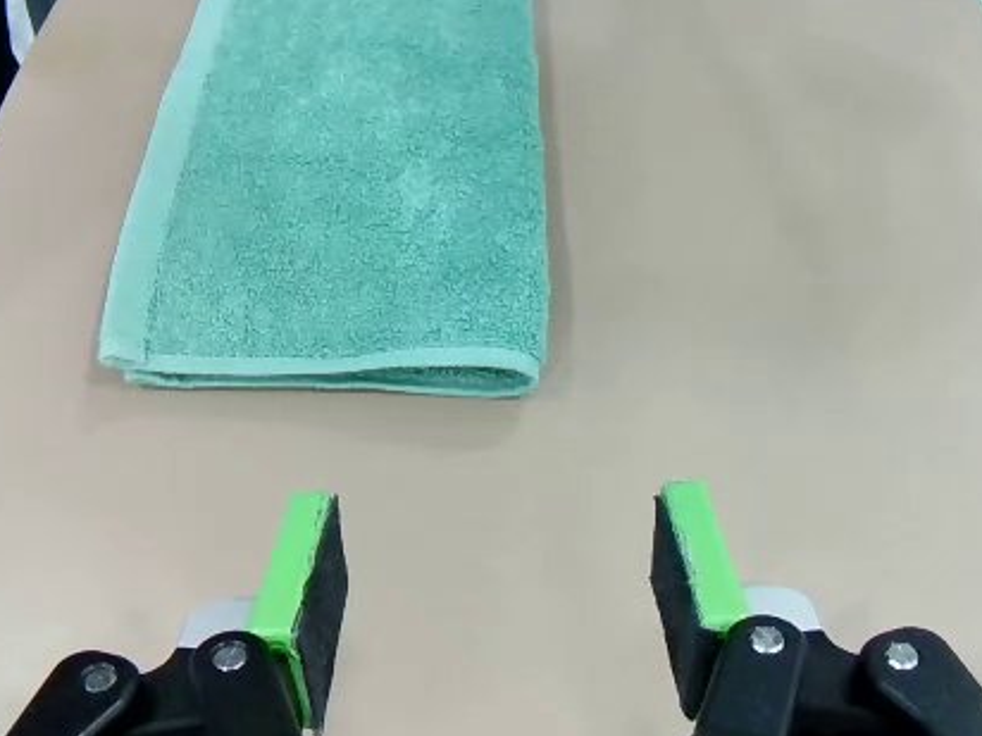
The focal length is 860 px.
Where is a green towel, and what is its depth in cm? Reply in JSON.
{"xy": [334, 225], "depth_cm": 35.8}
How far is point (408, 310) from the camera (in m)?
0.338
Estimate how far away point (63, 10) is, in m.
0.422
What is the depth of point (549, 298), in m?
0.352
